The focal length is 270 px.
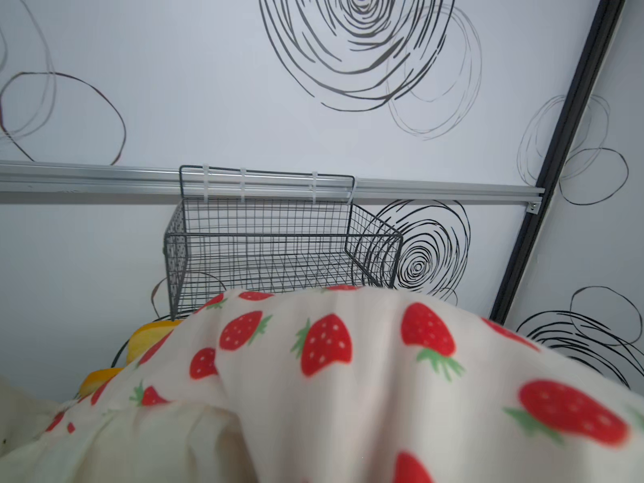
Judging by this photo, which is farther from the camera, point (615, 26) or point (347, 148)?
point (615, 26)

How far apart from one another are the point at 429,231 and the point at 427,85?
0.271 m

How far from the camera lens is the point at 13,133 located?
328 millimetres

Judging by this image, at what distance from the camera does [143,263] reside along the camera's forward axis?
1.388 feet

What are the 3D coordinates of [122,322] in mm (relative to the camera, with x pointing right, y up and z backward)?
(-319, -121, -442)

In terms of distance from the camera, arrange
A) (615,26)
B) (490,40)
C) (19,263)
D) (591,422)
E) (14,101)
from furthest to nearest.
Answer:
(615,26) > (490,40) > (19,263) > (14,101) > (591,422)

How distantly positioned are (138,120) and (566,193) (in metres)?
0.837

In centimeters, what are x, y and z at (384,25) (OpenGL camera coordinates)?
(9.6, 30.8, -41.0)

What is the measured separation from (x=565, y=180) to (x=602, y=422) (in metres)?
0.757

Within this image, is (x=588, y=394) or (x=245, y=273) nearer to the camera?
(x=588, y=394)

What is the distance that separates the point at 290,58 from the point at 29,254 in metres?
0.432

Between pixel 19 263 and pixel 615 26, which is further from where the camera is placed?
pixel 615 26

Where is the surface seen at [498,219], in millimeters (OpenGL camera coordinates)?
(434, 49, -646)

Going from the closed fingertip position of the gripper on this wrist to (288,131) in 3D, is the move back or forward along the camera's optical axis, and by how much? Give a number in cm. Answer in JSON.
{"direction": "forward", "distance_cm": 32.5}

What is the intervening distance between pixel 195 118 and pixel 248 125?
0.069 meters

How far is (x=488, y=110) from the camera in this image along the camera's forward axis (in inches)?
20.31

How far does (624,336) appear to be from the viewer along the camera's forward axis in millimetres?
522

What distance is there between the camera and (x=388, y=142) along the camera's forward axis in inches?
18.71

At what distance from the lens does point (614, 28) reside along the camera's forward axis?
505mm

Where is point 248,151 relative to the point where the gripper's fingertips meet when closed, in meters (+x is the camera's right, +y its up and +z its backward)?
(-0.113, 0.179, -0.317)

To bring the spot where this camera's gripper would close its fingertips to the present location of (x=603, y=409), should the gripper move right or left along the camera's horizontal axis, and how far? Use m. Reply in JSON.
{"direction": "right", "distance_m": 0.062}

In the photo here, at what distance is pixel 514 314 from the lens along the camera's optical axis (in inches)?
28.83

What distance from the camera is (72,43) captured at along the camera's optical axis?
1.043 feet

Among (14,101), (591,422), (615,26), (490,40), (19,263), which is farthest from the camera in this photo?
(615,26)

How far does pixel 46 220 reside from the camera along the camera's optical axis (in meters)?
0.364

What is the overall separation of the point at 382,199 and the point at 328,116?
0.575 feet

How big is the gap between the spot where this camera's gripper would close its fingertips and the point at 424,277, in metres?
0.593
